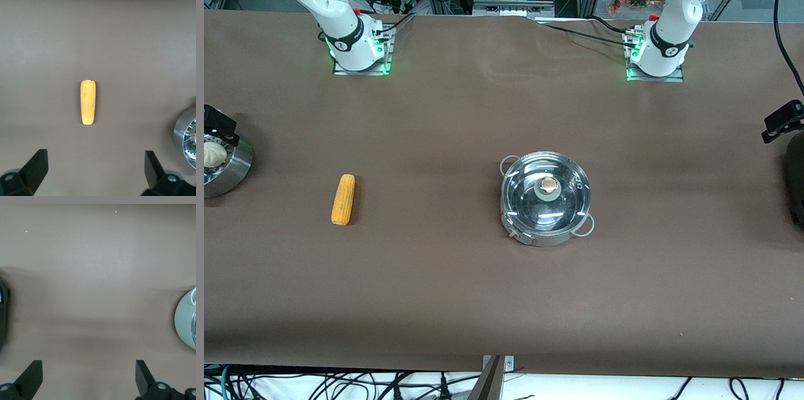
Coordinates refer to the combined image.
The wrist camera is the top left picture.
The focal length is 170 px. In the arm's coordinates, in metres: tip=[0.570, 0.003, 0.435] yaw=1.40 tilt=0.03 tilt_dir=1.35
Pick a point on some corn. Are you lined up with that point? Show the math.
Corn: at (88, 102)
Where the gripper would land: (101, 96)
Error right in the picture ~ -0.043 m
Error up in the picture ~ -0.013 m
Picture right, in the arm's axes = (cos(yaw), sin(yaw)) = (cos(1.40), sin(1.40)) = (0.170, 0.985)
Picture up, in the arm's axes = (-sin(yaw), cos(yaw)) = (-0.985, 0.170)
Move = error right * picture right + error up * picture up = -0.043 * (0.170, 0.985) + (-0.013) * (-0.985, 0.170) = (0.005, -0.045) m
Target = tip + move = (0.570, 0.003) + (0.005, -0.045) = (0.575, -0.042) m
Length of the move = sqrt(0.005**2 + (-0.045)**2) = 0.045 m
Lined up (within 0.02 m)? 0.045 >= 0.02, so no
